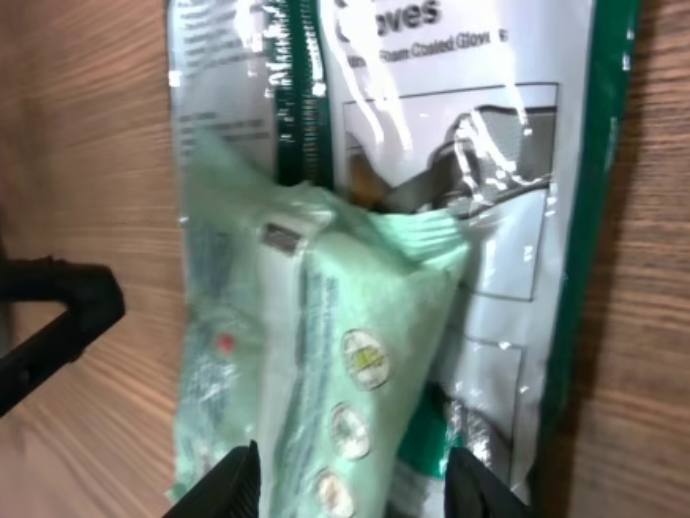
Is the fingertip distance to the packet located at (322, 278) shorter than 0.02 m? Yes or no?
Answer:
No.
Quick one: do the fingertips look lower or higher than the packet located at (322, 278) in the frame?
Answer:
Lower.
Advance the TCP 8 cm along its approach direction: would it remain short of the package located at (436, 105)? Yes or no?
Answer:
No.
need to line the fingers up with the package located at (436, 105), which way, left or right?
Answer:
right
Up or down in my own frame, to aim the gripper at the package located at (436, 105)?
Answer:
Up.
